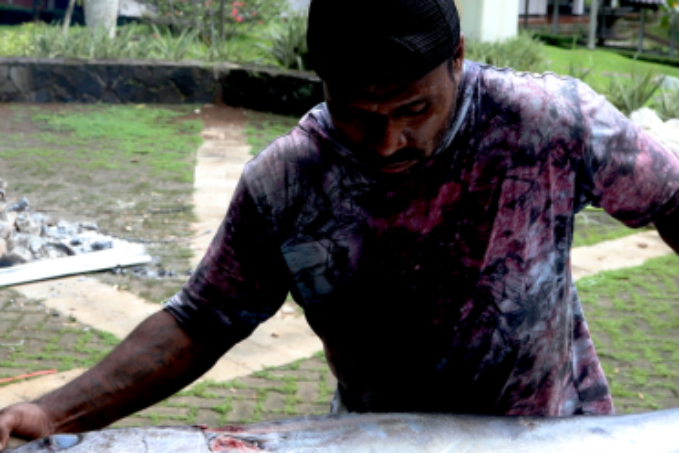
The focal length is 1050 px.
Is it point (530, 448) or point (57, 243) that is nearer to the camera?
point (530, 448)

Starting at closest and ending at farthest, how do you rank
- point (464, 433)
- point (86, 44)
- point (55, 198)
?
point (464, 433)
point (55, 198)
point (86, 44)

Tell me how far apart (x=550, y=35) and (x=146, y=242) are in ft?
86.7

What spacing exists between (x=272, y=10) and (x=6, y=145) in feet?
28.6

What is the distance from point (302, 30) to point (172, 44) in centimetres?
201

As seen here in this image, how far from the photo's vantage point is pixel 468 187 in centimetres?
182

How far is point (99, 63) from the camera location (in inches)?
535

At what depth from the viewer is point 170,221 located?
310 inches

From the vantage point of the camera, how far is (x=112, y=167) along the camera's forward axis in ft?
32.2

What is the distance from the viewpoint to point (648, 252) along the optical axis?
24.9 ft

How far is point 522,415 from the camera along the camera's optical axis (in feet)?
6.54

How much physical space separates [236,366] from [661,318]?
2.62m

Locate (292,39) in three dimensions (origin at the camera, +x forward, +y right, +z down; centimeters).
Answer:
(1388, -61, -246)

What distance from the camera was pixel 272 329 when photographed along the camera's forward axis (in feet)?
18.6

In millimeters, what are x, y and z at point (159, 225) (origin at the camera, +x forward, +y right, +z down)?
(7751, -1318, -5)

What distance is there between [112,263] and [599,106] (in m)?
5.15

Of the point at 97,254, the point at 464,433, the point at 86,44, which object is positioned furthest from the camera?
the point at 86,44

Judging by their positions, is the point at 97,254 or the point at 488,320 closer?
the point at 488,320

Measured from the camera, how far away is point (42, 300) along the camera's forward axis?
6019 mm

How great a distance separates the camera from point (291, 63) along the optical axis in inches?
544

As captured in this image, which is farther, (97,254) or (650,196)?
(97,254)

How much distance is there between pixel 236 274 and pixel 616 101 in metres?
9.04

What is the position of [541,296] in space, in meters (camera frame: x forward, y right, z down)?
(1.92, 0.37, 0.13)
